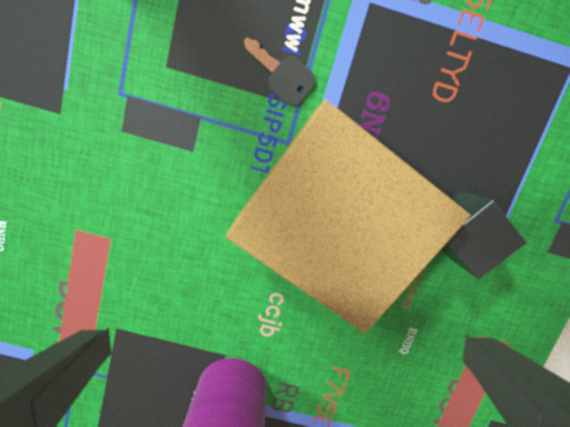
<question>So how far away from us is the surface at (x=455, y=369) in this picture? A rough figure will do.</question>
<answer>Approx. 229mm.</answer>
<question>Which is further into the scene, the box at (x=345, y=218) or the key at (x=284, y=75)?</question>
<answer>The key.</answer>
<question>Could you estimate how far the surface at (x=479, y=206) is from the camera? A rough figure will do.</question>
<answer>Approx. 175mm.</answer>
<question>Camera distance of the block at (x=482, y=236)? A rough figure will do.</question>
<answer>Approx. 174mm.</answer>
